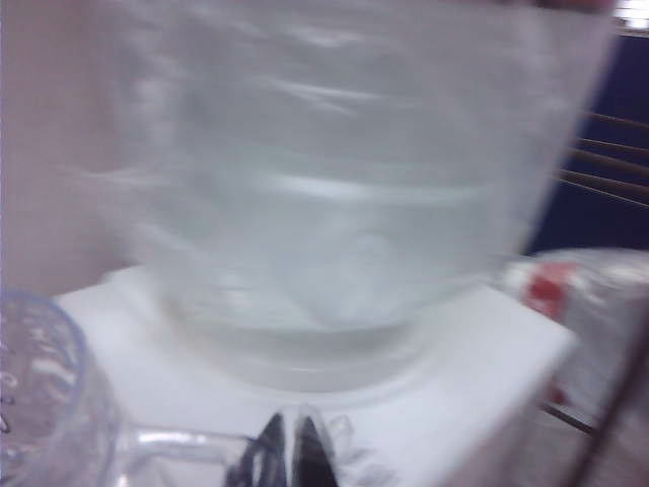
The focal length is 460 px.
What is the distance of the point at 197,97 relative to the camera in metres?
0.160

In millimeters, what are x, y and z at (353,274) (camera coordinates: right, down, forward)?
(9, 13, 201)

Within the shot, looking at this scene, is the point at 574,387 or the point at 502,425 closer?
the point at 502,425

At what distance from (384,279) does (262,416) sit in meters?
0.112

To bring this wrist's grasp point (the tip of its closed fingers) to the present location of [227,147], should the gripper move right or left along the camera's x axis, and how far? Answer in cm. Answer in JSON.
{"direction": "left", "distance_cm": 2.8}

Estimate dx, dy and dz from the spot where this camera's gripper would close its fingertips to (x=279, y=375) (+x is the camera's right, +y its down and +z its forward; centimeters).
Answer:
(-2.2, 3.9, 17.6)

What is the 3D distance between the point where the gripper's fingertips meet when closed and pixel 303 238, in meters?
0.097

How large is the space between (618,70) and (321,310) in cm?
153.2

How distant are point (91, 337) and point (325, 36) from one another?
0.254 m

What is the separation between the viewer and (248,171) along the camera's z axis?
0.165 m

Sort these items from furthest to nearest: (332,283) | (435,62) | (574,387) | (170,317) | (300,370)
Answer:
(574,387), (170,317), (300,370), (332,283), (435,62)

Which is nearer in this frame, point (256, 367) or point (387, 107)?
point (387, 107)

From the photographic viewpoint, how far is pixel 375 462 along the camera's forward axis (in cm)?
24.1

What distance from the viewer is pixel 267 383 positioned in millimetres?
272

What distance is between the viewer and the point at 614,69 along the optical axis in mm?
1369

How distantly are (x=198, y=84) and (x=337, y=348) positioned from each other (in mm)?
176

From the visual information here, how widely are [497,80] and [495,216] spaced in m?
0.061

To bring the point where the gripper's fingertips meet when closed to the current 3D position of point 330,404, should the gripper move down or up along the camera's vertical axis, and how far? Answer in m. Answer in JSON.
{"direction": "down", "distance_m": 0.055}

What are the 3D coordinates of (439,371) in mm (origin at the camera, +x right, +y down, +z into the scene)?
(71, 84, 306)

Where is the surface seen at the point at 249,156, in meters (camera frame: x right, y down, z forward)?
(-0.030, -0.031, 0.163)

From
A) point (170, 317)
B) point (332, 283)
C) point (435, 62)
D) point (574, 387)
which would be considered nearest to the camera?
point (435, 62)

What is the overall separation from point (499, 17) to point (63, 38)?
29.1cm

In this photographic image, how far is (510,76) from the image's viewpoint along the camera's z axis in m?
0.172

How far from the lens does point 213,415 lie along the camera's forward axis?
0.830 ft

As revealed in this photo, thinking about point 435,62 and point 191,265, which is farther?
point 191,265

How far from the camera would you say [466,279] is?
0.775 ft

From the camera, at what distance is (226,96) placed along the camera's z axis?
6.16 inches
